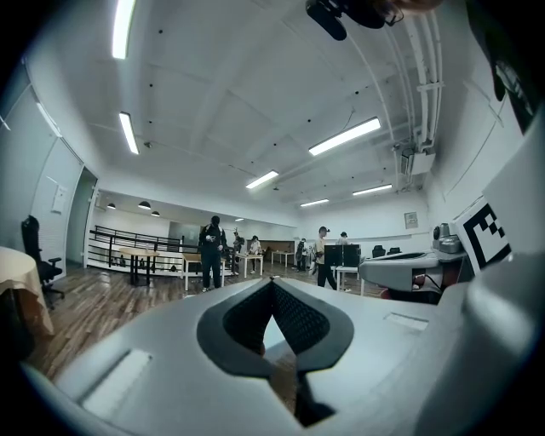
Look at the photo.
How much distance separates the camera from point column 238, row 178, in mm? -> Approximately 4709mm.
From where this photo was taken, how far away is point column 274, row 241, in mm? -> I'd say 7434mm.
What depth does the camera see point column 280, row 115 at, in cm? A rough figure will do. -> 222cm or so.
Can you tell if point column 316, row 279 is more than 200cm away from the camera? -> Yes
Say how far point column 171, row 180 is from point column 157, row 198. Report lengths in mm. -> Roughly 710mm in a straight line.
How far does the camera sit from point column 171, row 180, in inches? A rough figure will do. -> About 131in.
